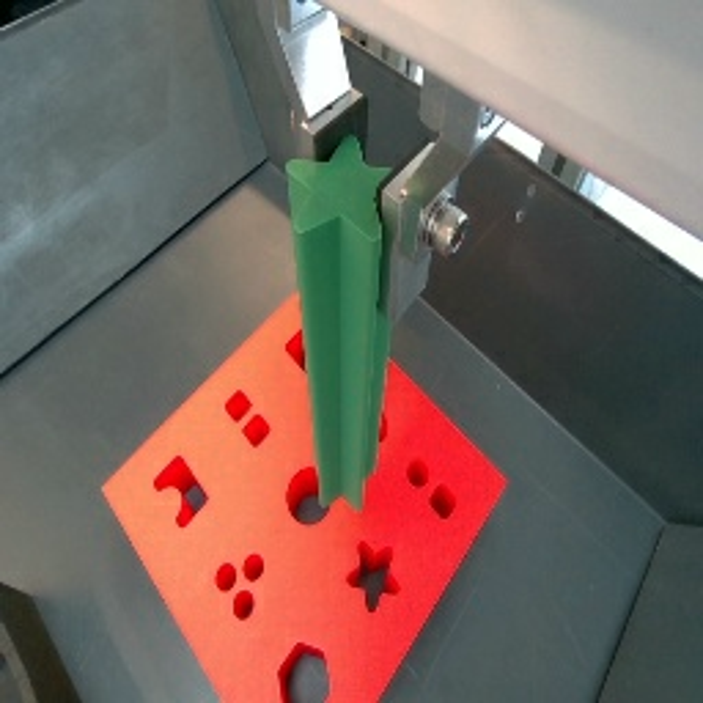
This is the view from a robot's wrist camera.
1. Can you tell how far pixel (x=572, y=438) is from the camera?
41.0cm
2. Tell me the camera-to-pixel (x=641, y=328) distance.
33.5cm
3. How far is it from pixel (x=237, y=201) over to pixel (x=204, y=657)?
39.1cm
